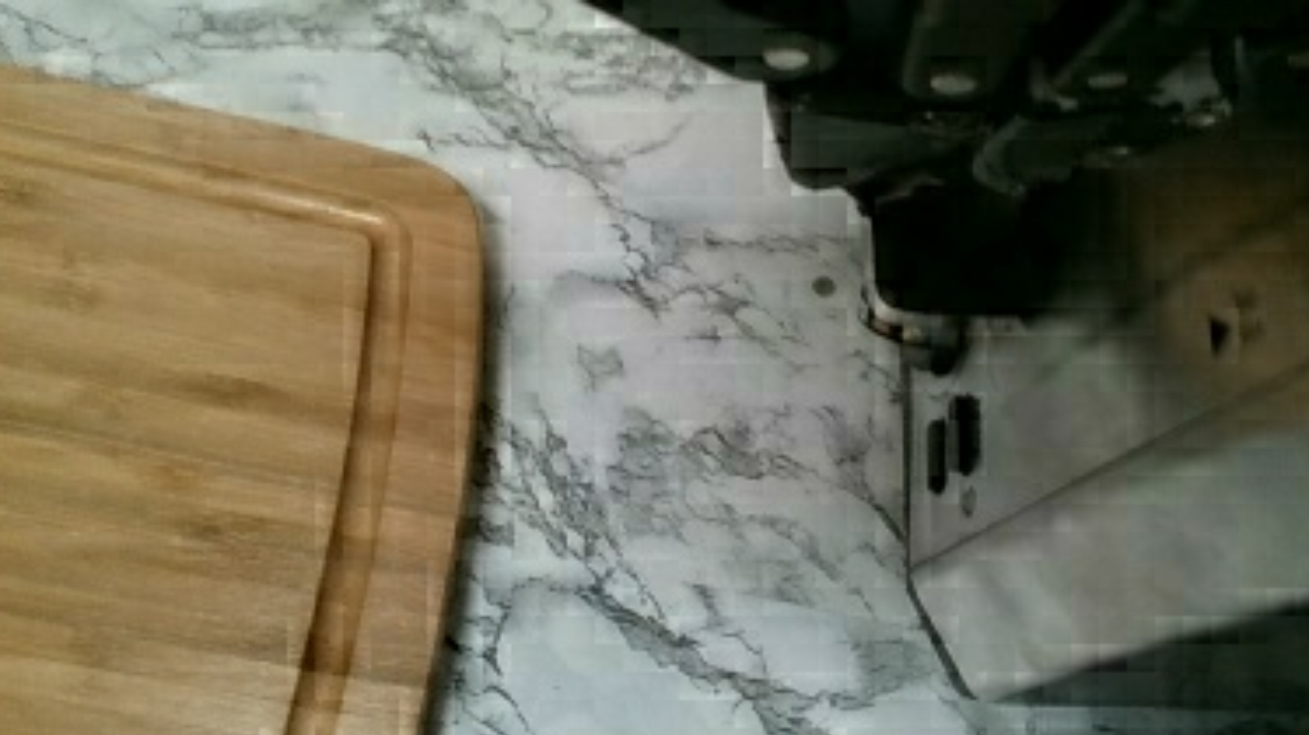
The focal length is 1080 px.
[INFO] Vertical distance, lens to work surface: 25.7 centimeters
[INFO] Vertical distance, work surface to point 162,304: 1.9 centimeters
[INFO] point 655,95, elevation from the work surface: 0.0 centimeters
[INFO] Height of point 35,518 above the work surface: 1.9 centimeters
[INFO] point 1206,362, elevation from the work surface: 13.9 centimeters
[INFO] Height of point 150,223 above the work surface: 1.9 centimeters
